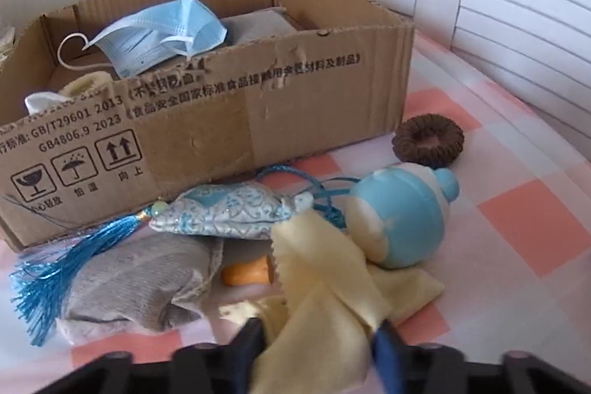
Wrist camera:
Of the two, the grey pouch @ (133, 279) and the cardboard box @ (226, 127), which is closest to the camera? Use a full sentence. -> Between the grey pouch @ (133, 279) and the cardboard box @ (226, 127), the one that comes first in depth is the grey pouch.
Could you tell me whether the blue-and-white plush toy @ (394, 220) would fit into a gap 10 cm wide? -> Yes
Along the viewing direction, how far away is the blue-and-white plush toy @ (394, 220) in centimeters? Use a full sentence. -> The blue-and-white plush toy @ (394, 220) lies at roughly 16.0 cm from the camera.
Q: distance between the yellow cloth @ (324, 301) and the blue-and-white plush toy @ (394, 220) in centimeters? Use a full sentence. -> Between the yellow cloth @ (324, 301) and the blue-and-white plush toy @ (394, 220), the distance is 4.6 cm.
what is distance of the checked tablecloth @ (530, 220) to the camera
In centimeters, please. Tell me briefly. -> The depth at the checked tablecloth @ (530, 220) is 20.7 cm.
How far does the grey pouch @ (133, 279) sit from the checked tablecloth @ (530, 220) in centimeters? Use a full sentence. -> A straight line from the checked tablecloth @ (530, 220) to the grey pouch @ (133, 279) would be 20.6 cm long.
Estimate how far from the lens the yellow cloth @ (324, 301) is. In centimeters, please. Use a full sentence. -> From the look of it, the yellow cloth @ (324, 301) is 13.8 cm from the camera.
